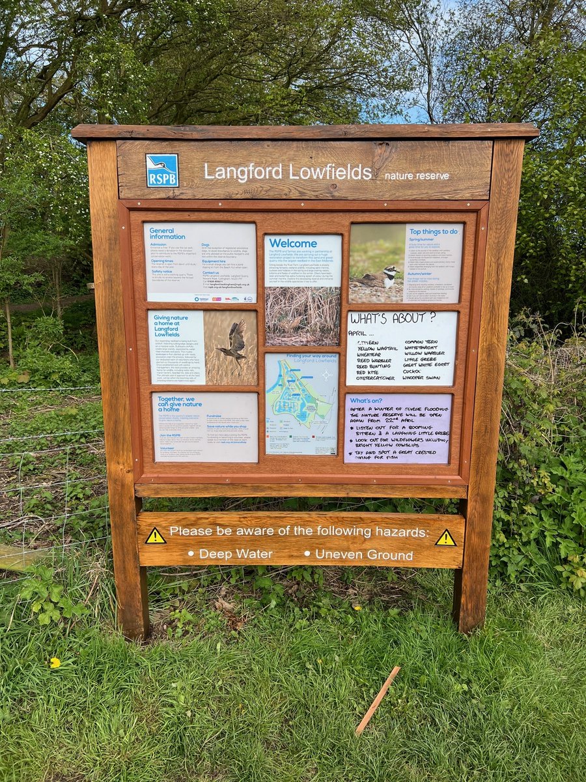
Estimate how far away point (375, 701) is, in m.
2.391
